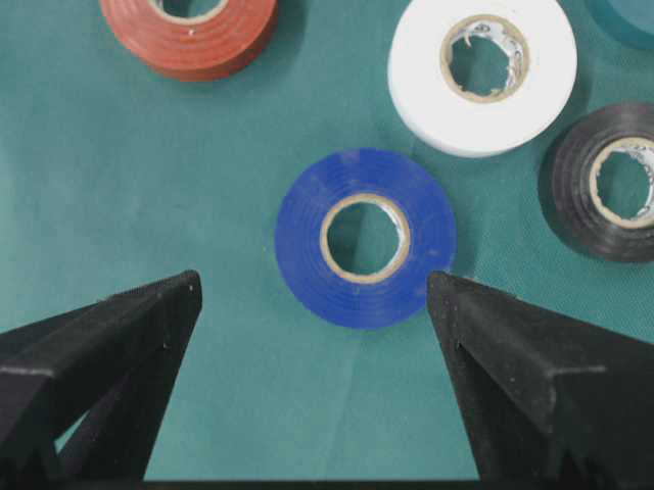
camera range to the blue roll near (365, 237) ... 28.6 centimetres
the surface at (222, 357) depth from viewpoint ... 29.0 centimetres
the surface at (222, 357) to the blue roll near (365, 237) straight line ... 8.2 centimetres
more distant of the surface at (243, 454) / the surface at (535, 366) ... the surface at (243, 454)
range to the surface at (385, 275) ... 26.9 centimetres
